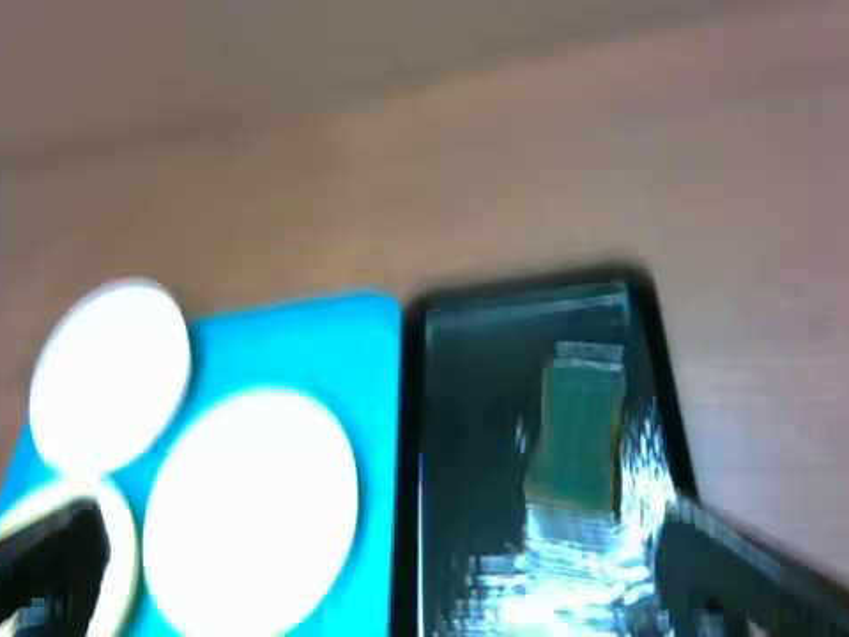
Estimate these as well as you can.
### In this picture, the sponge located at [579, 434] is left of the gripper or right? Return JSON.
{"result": "right"}

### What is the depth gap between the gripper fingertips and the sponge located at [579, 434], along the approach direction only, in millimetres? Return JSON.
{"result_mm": 239}

